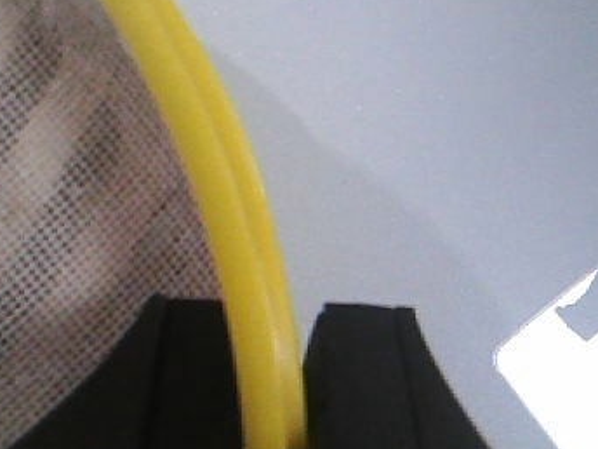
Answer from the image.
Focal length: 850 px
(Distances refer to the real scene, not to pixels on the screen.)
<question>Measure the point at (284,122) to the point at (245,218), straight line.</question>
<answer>Roughly 0.137 metres.</answer>
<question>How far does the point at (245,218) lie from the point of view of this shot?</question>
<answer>Roughly 0.092 metres.</answer>
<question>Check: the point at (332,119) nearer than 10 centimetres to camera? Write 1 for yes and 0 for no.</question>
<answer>0</answer>
